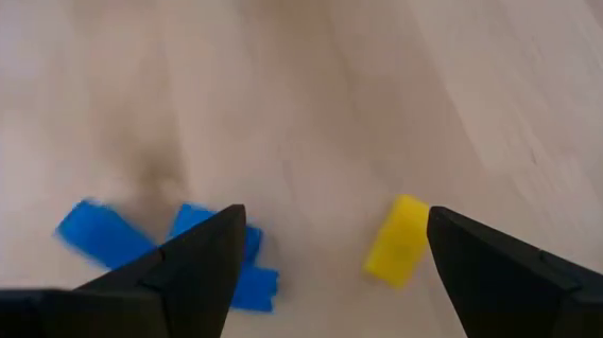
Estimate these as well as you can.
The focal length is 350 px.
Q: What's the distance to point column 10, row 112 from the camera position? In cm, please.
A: 19.1 centimeters.
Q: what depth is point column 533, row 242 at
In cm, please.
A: 15.8 centimeters.
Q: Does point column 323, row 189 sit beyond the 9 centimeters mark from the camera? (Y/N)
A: Y.
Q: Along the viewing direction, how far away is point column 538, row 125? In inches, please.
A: 6.8 inches.
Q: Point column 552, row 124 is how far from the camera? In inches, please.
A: 6.7 inches.
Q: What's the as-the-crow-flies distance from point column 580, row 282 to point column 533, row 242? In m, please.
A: 0.116 meters.
